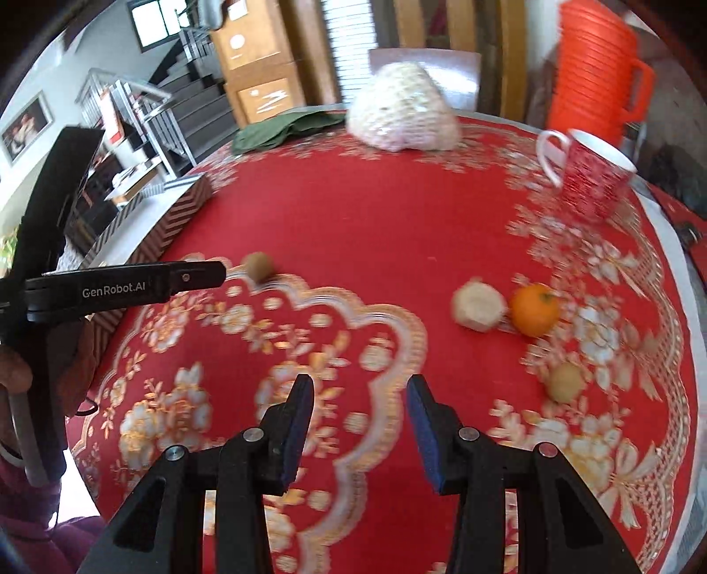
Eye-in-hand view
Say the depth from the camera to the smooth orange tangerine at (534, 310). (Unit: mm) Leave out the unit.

142

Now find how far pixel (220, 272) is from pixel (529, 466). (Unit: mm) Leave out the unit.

199

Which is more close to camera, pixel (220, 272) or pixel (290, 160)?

pixel (220, 272)

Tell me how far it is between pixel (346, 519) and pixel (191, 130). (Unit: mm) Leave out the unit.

3034

